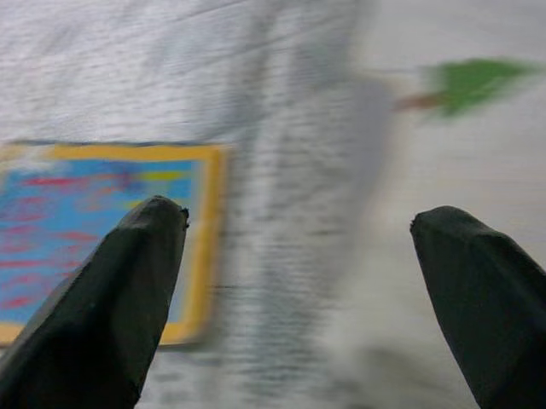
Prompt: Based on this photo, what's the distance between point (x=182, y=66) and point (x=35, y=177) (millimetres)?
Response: 189

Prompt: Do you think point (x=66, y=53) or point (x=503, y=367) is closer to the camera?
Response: point (x=503, y=367)

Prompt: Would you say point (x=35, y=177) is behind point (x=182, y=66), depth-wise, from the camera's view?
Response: Nope.

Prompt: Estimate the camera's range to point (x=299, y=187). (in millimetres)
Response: 287

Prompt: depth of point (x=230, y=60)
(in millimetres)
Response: 388

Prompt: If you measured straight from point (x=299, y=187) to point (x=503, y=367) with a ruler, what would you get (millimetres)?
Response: 227

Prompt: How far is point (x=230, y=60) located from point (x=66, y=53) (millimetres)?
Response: 201

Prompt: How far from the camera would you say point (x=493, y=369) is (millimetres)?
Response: 68

